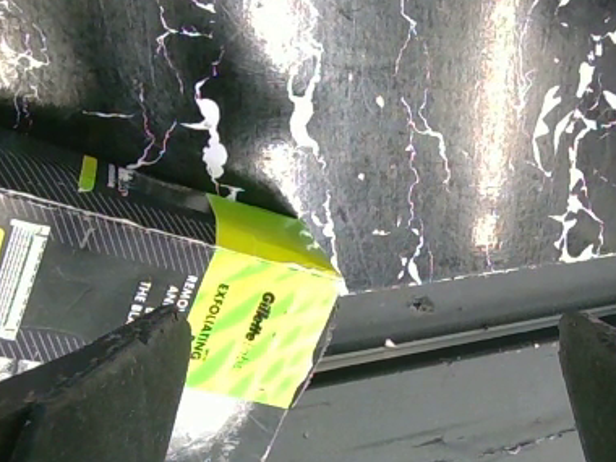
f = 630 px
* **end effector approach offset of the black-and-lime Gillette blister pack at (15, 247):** 2.2 cm.
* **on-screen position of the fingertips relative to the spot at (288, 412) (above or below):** Above.
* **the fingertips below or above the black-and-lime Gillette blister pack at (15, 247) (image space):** Below.
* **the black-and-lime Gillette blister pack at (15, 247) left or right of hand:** Left.
